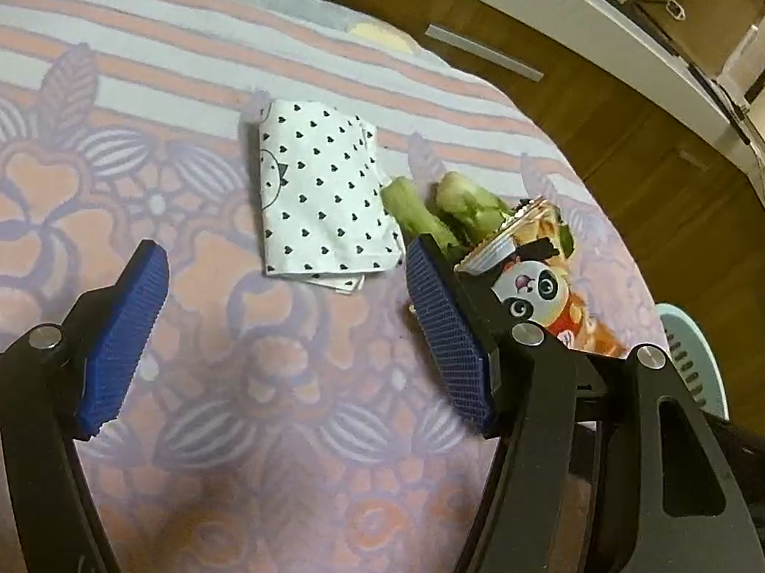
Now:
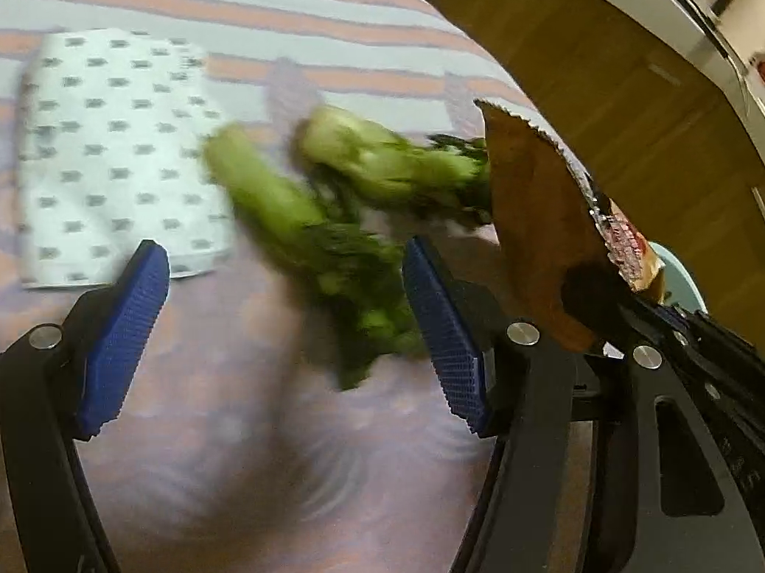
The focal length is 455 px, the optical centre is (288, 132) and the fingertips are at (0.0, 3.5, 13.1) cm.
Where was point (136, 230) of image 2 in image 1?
[348, 238]
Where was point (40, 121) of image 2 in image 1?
[279, 160]
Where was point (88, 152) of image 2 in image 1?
[313, 183]
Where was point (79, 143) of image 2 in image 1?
[305, 177]
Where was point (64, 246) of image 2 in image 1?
[300, 246]
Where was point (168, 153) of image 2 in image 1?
[364, 191]
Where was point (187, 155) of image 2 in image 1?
[375, 194]
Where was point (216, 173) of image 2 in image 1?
[389, 209]
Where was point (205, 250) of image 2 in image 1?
[389, 254]
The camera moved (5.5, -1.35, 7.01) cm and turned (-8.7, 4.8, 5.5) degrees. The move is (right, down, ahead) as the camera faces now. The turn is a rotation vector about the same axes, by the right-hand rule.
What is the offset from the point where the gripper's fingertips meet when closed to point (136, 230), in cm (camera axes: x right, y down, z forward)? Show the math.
In image 1: (348, 238)
Lens distortion: small
Corrected for the turn = (348, 238) rotated by (8.7, -4.8, -5.5) degrees = (315, 162)
Parallax in x = 315 - 136 = 179 px
Pixels from centre = 315 - 288 = 27 px
Depth = (focal length * move right - pixels from centre * move ahead) / parallax = (455 * 5.5 - 27 * 7.01) / 179 = (2502.5 - 189.27) / 179 = 2313.23 / 179 = 12.9 cm
Right of the camera: about -4.6 cm
Down from the camera: about 3.0 cm
From the fingertips = (right, down, depth) - fingertips = (-4.6, 3.0, 12.9) - (0.0, 3.5, 13.1) = (-4.6, -0.5, -0.2) cm
If I closed now, would that point be between the fingertips? maybe
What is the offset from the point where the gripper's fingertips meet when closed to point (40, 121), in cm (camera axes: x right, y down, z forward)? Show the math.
In image 1: (279, 160)
Lens distortion: too large to triangulate
Depth by eye: about 12.9 cm
Right of the camera: about -7.9 cm
Down from the camera: about -0.4 cm
From the fingertips = (right, down, depth) - fingertips = (-7.9, -0.4, 12.9) - (0.0, 3.5, 13.1) = (-7.9, -3.9, -0.2) cm
If I closed now, would that point be between the fingertips? no
